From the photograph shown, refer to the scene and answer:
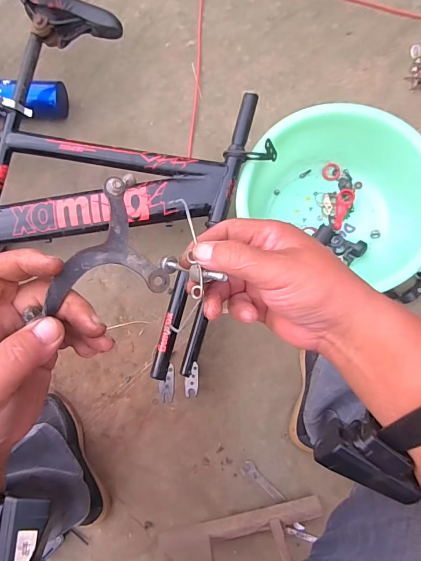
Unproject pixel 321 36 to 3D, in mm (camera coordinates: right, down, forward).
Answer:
(235, -527, 909)

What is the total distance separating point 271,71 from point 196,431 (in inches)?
31.12

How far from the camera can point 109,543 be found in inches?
26.92

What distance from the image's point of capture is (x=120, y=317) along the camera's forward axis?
778 millimetres

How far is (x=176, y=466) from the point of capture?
28.48 inches

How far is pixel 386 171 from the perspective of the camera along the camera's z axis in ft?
2.559

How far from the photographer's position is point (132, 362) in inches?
29.99

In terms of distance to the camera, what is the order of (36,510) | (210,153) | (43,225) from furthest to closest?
1. (210,153)
2. (43,225)
3. (36,510)

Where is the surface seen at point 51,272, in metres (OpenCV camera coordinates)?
(-0.095, -0.004, 0.218)

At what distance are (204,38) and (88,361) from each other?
75.9 centimetres

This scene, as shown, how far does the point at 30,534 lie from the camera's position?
22.3cm

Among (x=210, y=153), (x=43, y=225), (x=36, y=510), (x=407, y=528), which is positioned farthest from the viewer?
(x=210, y=153)

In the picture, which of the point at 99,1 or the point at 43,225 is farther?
the point at 99,1

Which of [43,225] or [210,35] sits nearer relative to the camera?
[43,225]

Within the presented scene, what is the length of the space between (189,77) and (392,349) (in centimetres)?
80.9

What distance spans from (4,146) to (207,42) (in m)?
0.502

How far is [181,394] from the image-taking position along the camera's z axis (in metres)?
0.750

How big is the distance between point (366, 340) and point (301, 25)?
888 mm

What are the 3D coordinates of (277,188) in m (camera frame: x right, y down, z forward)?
(0.135, -0.187, 0.835)

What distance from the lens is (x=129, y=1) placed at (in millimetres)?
900

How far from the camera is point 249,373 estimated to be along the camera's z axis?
75.8 centimetres

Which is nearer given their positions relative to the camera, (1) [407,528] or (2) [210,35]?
(1) [407,528]

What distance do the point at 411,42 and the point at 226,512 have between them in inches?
41.73
